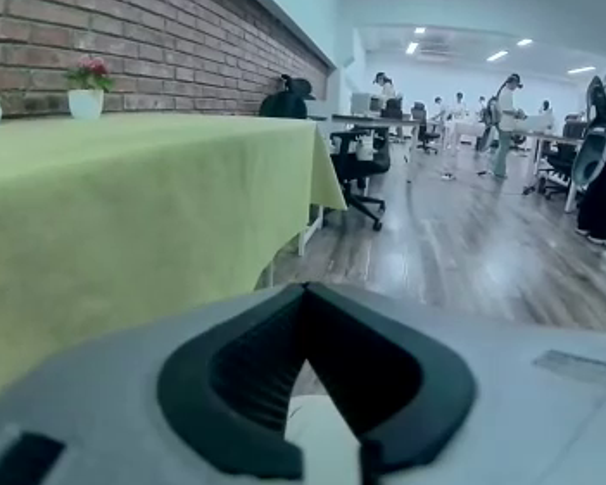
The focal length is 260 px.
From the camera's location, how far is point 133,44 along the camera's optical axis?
56.2 centimetres

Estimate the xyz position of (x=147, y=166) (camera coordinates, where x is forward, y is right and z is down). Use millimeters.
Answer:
(166, -113, -49)

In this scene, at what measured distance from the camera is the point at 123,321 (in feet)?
0.556

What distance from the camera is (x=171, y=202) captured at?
0.200m

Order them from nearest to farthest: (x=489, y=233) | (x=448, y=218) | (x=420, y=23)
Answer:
(x=489, y=233) → (x=448, y=218) → (x=420, y=23)

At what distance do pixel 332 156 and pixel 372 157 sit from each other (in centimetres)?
29.7

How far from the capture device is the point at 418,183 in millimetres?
2903

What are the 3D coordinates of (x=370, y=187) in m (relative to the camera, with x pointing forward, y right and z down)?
(2.684, 0.717, -0.560)

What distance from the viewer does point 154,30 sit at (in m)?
0.606

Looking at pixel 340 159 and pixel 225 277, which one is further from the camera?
pixel 340 159

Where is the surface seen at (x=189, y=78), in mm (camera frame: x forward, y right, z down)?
(845, -466, -631)

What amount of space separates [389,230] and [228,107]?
4.277 ft

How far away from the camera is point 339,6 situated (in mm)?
2419

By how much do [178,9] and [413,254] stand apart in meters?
1.691

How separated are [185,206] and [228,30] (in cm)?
126.0

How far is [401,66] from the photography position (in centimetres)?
421.8

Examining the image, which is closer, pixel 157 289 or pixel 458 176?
pixel 157 289

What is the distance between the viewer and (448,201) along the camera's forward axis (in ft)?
7.820

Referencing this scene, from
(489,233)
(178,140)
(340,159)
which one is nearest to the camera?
(178,140)

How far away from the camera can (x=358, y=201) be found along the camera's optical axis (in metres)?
1.870

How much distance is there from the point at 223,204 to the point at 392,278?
1.181 m

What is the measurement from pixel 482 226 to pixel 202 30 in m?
2.255

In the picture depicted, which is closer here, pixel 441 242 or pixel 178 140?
pixel 178 140
